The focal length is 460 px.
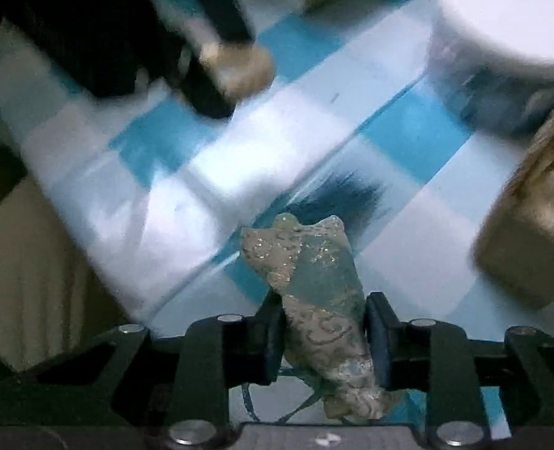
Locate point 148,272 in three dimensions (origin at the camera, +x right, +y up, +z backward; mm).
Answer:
(-69, -26, -236)

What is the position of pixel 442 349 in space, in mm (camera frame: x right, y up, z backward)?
(35, -27, -90)

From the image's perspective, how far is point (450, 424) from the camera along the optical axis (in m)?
0.06

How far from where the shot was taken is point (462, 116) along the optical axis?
25.3 centimetres

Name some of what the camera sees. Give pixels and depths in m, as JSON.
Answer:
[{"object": "pale blue glittery pouch", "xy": [319, 284], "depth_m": 0.135}]

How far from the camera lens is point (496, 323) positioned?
205 millimetres

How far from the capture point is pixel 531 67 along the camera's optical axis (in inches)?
7.68

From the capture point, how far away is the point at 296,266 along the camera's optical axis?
0.462 feet

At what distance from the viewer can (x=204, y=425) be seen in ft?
0.22

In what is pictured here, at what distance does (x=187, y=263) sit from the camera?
236mm

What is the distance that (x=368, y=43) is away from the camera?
0.29 meters

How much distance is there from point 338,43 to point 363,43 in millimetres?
18

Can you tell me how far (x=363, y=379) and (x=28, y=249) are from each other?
34.2 centimetres

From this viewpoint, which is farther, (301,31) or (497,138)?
(301,31)

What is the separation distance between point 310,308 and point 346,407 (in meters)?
0.04

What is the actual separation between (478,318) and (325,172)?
0.377 ft

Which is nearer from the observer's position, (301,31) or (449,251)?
(449,251)

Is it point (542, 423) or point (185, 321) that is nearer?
point (542, 423)
